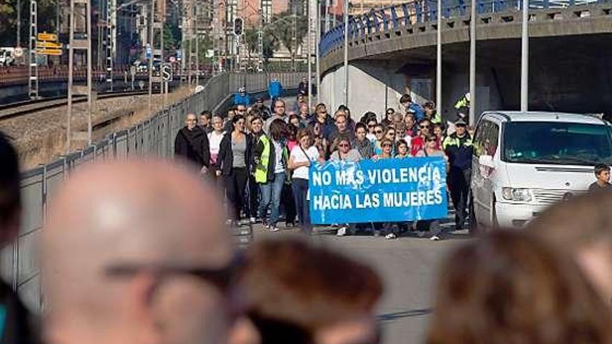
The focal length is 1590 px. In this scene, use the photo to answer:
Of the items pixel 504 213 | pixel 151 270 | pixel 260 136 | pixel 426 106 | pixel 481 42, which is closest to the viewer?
pixel 151 270

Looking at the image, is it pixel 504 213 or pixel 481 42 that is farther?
pixel 481 42

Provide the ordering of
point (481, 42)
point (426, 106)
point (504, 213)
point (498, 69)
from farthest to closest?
1. point (498, 69)
2. point (481, 42)
3. point (426, 106)
4. point (504, 213)

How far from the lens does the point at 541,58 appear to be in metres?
58.2

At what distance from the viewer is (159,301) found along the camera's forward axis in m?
2.48

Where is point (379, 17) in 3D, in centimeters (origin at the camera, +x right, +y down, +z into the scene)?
(295, -620, 6400)

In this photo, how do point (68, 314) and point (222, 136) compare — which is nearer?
point (68, 314)

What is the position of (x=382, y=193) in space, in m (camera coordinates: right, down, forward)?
(1.06, 0.30, 22.08)

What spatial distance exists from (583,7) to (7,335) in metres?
43.9

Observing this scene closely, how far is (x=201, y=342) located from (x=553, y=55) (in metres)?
55.5

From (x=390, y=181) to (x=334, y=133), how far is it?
2.66 metres

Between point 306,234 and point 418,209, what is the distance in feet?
60.1

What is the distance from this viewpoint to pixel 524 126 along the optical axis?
2105cm

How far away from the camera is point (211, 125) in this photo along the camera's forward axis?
86.4ft

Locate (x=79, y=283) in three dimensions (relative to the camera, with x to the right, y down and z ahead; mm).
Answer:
(-354, 175, 2492)

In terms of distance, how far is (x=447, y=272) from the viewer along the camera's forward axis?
2768 mm

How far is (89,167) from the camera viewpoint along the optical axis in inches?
104

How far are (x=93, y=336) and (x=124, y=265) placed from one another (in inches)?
5.2

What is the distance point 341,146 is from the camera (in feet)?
73.9

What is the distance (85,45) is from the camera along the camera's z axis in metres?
39.1

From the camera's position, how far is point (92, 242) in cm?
249

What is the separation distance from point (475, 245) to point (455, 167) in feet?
67.9
